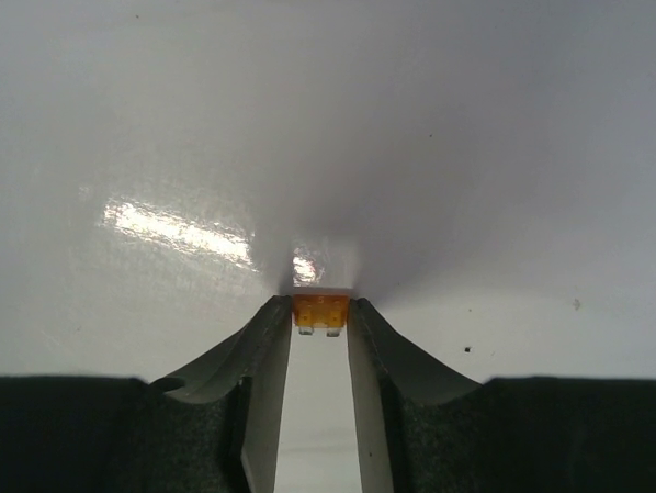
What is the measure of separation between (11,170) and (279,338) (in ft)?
0.299

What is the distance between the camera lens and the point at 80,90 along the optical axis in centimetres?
11.0

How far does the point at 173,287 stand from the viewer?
0.146 m

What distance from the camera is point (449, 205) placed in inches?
5.10

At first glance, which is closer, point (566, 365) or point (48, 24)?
point (48, 24)

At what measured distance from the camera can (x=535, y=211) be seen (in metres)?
0.131

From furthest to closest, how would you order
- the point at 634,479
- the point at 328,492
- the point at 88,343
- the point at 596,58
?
the point at 328,492, the point at 88,343, the point at 596,58, the point at 634,479

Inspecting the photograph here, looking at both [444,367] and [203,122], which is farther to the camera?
[203,122]

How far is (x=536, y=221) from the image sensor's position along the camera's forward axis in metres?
0.133

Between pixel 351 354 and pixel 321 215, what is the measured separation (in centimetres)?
4.3

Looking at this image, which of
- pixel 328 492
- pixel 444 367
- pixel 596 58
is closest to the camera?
pixel 444 367

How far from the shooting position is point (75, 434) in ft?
0.100

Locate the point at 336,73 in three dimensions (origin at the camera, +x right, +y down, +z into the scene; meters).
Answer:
(0.002, -0.043, 0.108)

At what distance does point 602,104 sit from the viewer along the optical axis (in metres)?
0.113

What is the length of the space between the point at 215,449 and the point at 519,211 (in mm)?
113

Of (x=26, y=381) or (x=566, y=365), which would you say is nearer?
(x=26, y=381)

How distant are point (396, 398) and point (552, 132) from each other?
3.63 inches

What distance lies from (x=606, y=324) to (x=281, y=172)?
5.21 inches

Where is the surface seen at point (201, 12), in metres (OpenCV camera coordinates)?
(-0.030, -0.054, 0.100)

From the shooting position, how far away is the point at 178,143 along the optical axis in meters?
0.118

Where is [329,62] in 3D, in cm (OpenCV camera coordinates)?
(0.0, -4.5, 10.6)

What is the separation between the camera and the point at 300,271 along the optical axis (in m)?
0.143

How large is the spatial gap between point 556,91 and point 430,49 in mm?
35
